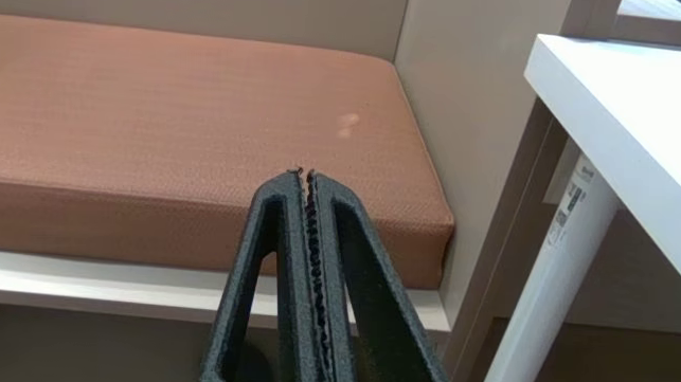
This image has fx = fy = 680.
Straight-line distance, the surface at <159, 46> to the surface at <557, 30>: 23.1 in.
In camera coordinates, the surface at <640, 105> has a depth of 17.2 in.
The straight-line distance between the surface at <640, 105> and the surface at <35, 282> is 20.4 in.
